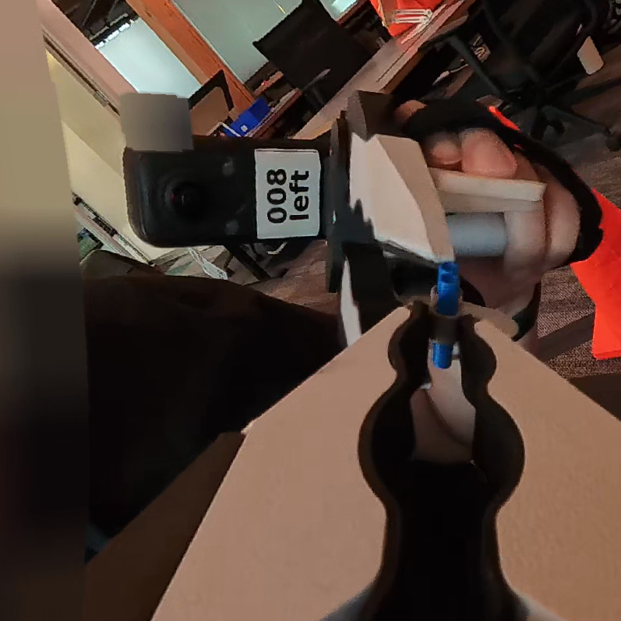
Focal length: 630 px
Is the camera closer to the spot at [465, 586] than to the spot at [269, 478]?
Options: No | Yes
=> No
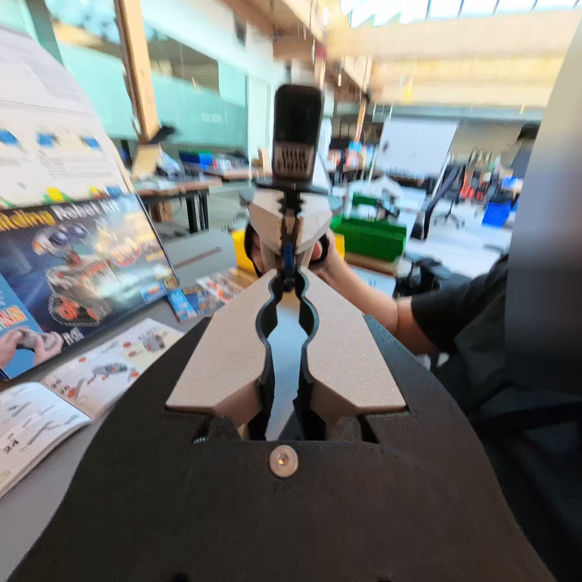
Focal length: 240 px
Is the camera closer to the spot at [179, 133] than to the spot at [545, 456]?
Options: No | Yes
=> No
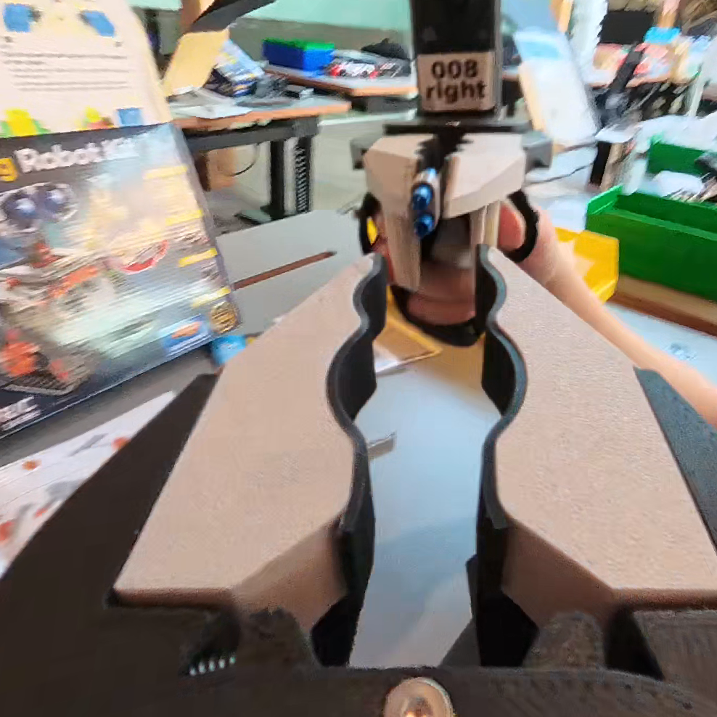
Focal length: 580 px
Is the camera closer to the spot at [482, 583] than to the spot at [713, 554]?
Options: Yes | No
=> No
